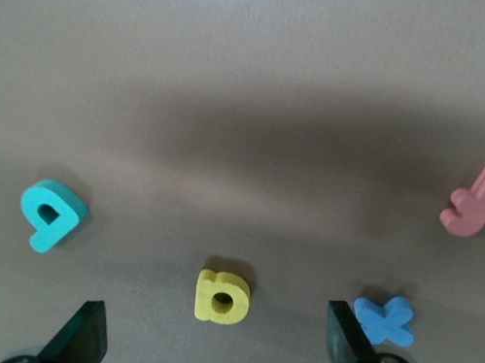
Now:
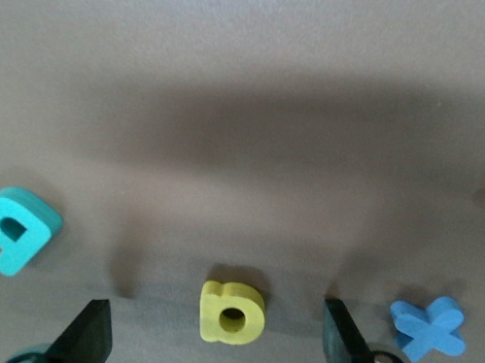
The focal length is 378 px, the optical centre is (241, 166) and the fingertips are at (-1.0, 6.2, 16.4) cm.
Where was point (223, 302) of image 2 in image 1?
[215, 287]
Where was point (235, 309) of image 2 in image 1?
[225, 294]
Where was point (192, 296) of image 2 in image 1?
[190, 281]
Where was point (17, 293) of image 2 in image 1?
[45, 268]
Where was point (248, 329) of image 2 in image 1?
[234, 312]
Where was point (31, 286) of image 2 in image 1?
[57, 263]
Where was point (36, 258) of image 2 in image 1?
[64, 240]
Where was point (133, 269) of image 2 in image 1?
[142, 255]
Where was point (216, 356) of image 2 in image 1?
[206, 333]
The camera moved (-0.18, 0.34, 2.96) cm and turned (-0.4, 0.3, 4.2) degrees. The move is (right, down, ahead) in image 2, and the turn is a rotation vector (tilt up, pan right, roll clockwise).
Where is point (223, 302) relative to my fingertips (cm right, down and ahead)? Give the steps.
Same point in image 1: (215, 287)
Lens distortion: small
Without the rotation = (215, 287) rotated by (0.4, -0.3, -4.2) degrees = (222, 286)
Shift in y = 286 − 302 = -16 px
Pixels from centre = 286 − 166 = 120 px
Depth = (focal length × move down − pixels from centre × move ahead) ÷ shift = (378 × 0.34 − 120 × 2.96) ÷ (-16) = (128.52 − 355.2) ÷ (-16) = -226.68 ÷ (-16) = 14.2 cm
Right of the camera = (x − centre x) × depth ÷ focal length = (223 − 241) × 14.2 ÷ 378 = -0.7 cm
Down from the camera = (y − centre y) × depth ÷ focal length = (302 − 166) × 14.2 ÷ 378 = 5.1 cm
From the fingertips = (right, down, depth) − fingertips = (-0.7, 5.1, 14.2) − (-1.0, 6.2, 16.4) = (0.3, -1.1, -2.2) cm
Between the fingers? maybe
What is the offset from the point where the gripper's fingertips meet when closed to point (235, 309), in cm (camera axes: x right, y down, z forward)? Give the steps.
Same point in image 1: (225, 294)
Lens distortion: small
Without the rotation = (225, 294) rotated by (0.4, -0.3, -4.2) degrees = (232, 292)
Shift in y = 292 − 309 = -17 px
Pixels from centre = 292 − 166 = 126 px
Depth = (focal length × move down − pixels from centre × move ahead) ÷ shift = (378 × 0.34 − 126 × 2.96) ÷ (-17) = (128.52 − 372.96) ÷ (-17) = -244.44 ÷ (-17) = 14.4 cm
Right of the camera = (x − centre x) × depth ÷ focal length = (235 − 241) × 14.4 ÷ 378 = -0.2 cm
Down from the camera = (y − centre y) × depth ÷ focal length = (309 − 166) × 14.4 ÷ 378 = 5.4 cm
From the fingertips = (right, down, depth) − fingertips = (-0.2, 5.4, 14.4) − (-1.0, 6.2, 16.4) = (0.8, -0.8, -2.0) cm
Between the fingers? yes
